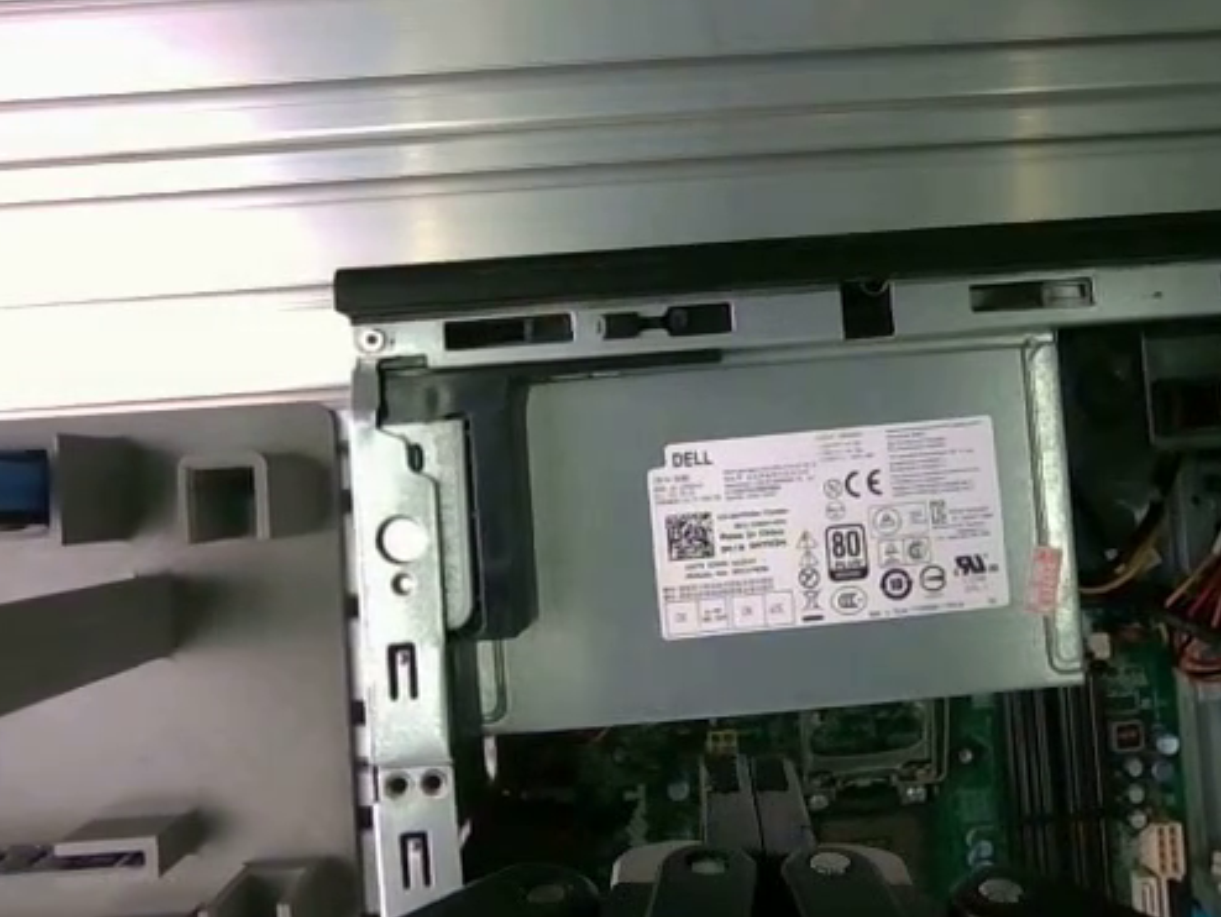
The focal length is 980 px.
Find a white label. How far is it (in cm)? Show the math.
Location: (853, 522)
Opposite edges: (655, 544), (1000, 511)
Span in pixels = sqrt((1000 - 655)**2 + (544 - 511)**2) = 347 px
Real span ~ 7.7 cm
Depth = focal length * real span / span in pixels = 980 * 7.7 / 347 = 21.7 cm
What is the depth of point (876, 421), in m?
0.22
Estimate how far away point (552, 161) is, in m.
0.38
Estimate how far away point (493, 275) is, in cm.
20.6
